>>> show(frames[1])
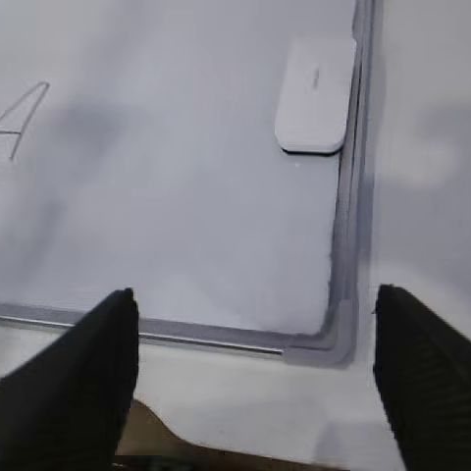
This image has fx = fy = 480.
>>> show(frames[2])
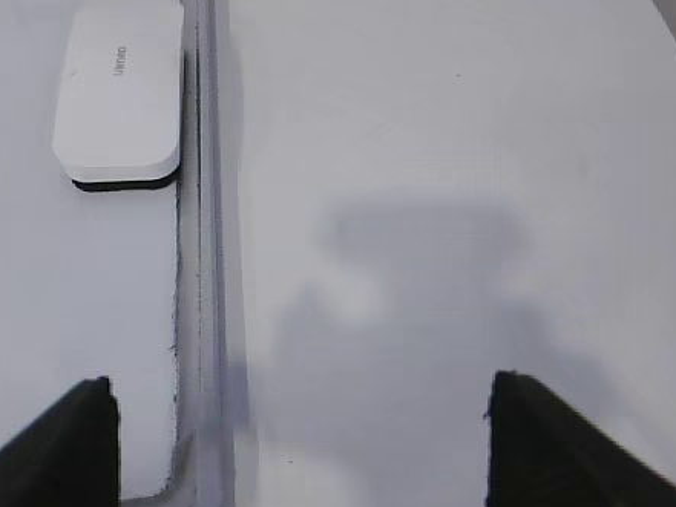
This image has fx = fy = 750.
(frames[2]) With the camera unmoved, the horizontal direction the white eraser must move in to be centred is right.
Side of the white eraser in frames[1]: right.
